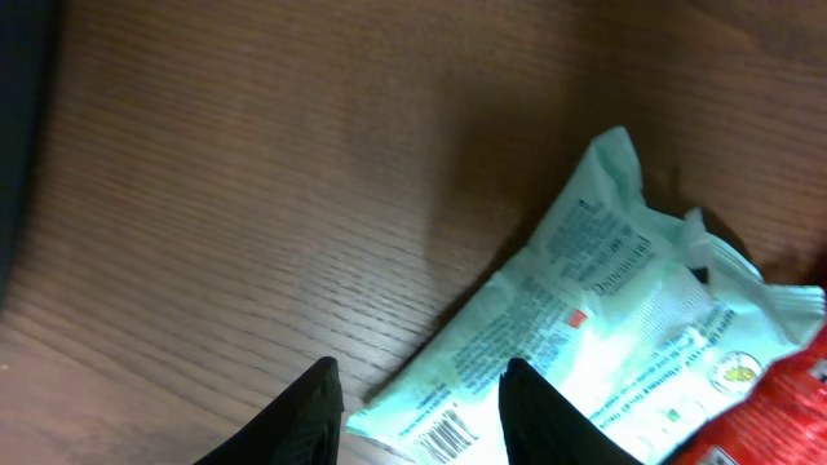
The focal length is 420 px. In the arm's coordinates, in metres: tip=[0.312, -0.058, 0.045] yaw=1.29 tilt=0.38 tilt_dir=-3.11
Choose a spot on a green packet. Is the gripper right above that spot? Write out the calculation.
Green packet: at (653, 344)
Going straight down, the gripper lands at: (433, 310)
Error right in the picture ≈ 0.062 m
Error up in the picture ≈ 0.002 m
Picture right, in the arm's axes = (cos(yaw), sin(yaw)) = (cos(1.29), sin(1.29)) = (0.277, 0.961)
Picture up, in the arm's axes = (-sin(yaw), cos(yaw)) = (-0.961, 0.277)
Move = error right × picture right + error up × picture up = 0.062 × (0.277, 0.961) + 0.002 × (-0.961, 0.277) = (0.015, 0.060) m
New position = tip + move = (0.312, -0.058) + (0.015, 0.060) = (0.327, 0.002) m
Length of the move = √(0.015² + 0.060²) = 0.062 m
Lined up (within 0.02 m)? 0.062 ≥ 0.02, so no
